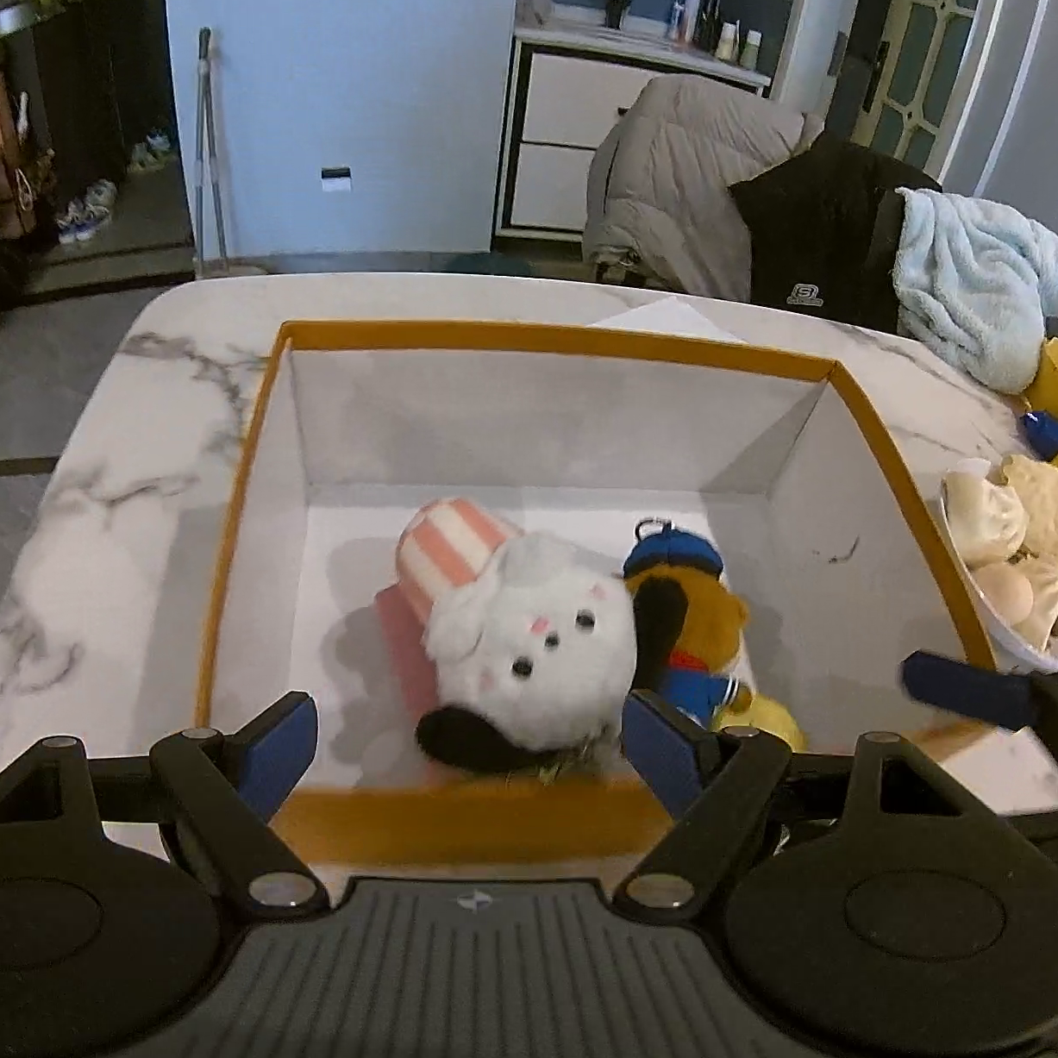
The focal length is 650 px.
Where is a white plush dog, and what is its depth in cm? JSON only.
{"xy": [533, 648], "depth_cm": 20.5}
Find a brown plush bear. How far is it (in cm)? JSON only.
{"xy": [703, 635], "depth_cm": 24.6}
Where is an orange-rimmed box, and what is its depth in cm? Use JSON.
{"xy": [551, 339], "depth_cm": 26.7}
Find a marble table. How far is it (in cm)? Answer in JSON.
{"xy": [69, 524], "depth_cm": 30.5}
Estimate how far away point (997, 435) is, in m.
0.452
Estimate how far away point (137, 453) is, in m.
0.339
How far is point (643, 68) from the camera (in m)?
1.231
